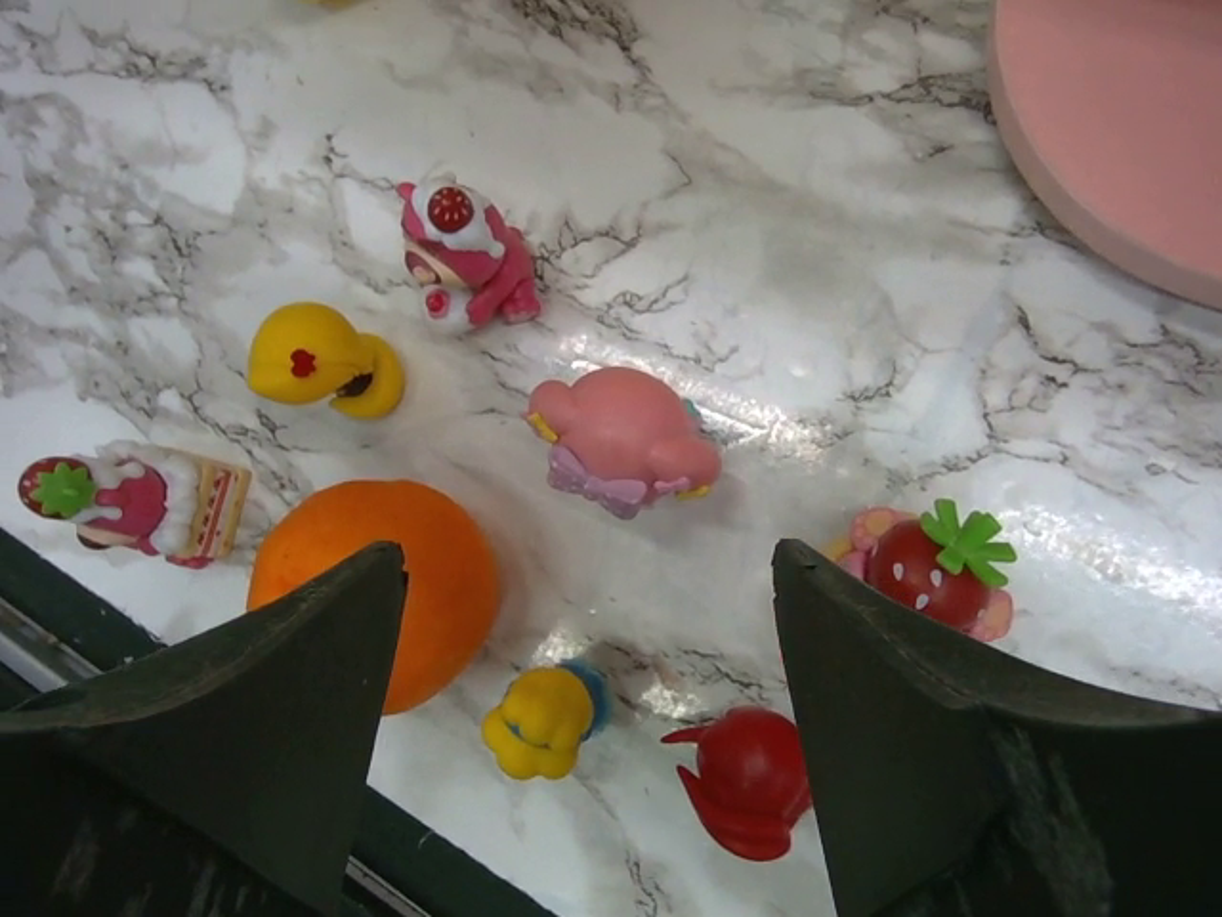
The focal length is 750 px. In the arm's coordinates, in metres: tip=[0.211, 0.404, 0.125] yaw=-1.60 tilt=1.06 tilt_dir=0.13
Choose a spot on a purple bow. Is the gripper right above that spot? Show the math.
Purple bow: at (621, 497)
Where the gripper would land: (692, 573)
Error right in the image: about -0.009 m
Error up in the image: about 0.020 m
Image right, in the arm's axes = (cos(yaw), sin(yaw)) = (cos(-1.60), sin(-1.60)) = (-0.029, -1.000)
Image up, in the arm's axes = (-sin(yaw), cos(yaw)) = (1.000, -0.029)
Move = error right * image right + error up * image up = -0.009 * (-0.029, -1.000) + 0.020 * (1.000, -0.029) = (0.020, 0.008) m
Goal = tip + move = (0.211, 0.404) + (0.020, 0.008) = (0.231, 0.412) m
Length of the move = sqrt(0.020^2 + 0.008^2) = 0.022 m
Lined up (within 0.02 m)? 0.022 >= 0.02, so no
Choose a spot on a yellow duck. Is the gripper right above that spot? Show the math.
Yellow duck: at (312, 358)
Where the gripper would land: (692, 573)
Error right in the image: about -0.111 m
Error up in the image: about 0.070 m
Image right, in the arm's axes = (cos(yaw), sin(yaw)) = (cos(-1.60), sin(-1.60)) = (-0.029, -1.000)
Image up, in the arm's axes = (-sin(yaw), cos(yaw)) = (1.000, -0.029)
Move = error right * image right + error up * image up = -0.111 * (-0.029, -1.000) + 0.070 * (1.000, -0.029) = (0.073, 0.109) m
Goal = tip + move = (0.211, 0.404) + (0.073, 0.109) = (0.284, 0.513) m
Length of the move = sqrt(0.073^2 + 0.109^2) = 0.131 m
Lined up (within 0.02 m)? 0.131 >= 0.02, so no
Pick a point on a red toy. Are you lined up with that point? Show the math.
Red toy: at (749, 793)
Where the gripper would land: (692, 573)
Error right in the image: about 0.023 m
Error up in the image: about -0.058 m
Image right, in the arm's axes = (cos(yaw), sin(yaw)) = (cos(-1.60), sin(-1.60)) = (-0.029, -1.000)
Image up, in the arm's axes = (-sin(yaw), cos(yaw)) = (1.000, -0.029)
Move = error right * image right + error up * image up = 0.023 * (-0.029, -1.000) + (-0.058) * (1.000, -0.029) = (-0.059, -0.021) m
Goal = tip + move = (0.211, 0.404) + (-0.059, -0.021) = (0.152, 0.383) m
Length of the move = sqrt((-0.059)^2 + (-0.021)^2) = 0.063 m
Lined up (within 0.02 m)? 0.063 >= 0.02, so no
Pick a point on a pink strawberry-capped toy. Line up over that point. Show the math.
Pink strawberry-capped toy: at (631, 447)
Where the gripper would land: (692, 573)
Error right in the image: about -0.005 m
Error up in the image: about 0.033 m
Image right, in the arm's axes = (cos(yaw), sin(yaw)) = (cos(-1.60), sin(-1.60)) = (-0.029, -1.000)
Image up, in the arm's axes = (-sin(yaw), cos(yaw)) = (1.000, -0.029)
Move = error right * image right + error up * image up = -0.005 * (-0.029, -1.000) + 0.033 * (1.000, -0.029) = (0.033, 0.004) m
Goal = tip + move = (0.211, 0.404) + (0.033, 0.004) = (0.244, 0.408) m
Length of the move = sqrt(0.033^2 + 0.004^2) = 0.033 m
Lined up already (within 0.02 m)? 0.033 >= 0.02, so no
